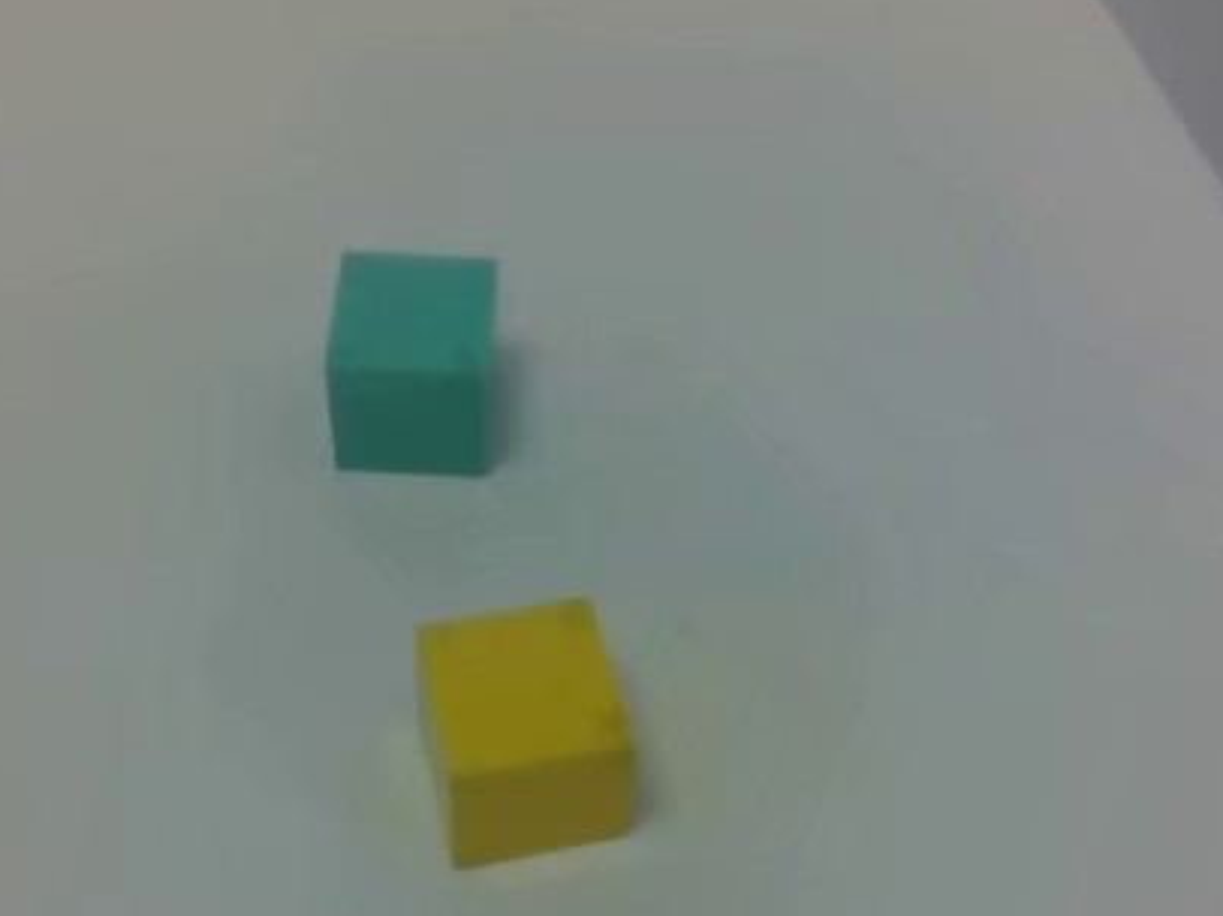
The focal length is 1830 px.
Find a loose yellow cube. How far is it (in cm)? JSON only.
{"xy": [525, 727], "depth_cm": 39.6}
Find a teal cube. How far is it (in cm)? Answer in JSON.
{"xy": [414, 363], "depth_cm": 47.0}
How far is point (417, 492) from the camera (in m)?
0.494
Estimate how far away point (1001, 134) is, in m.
0.602
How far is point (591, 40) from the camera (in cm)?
62.9
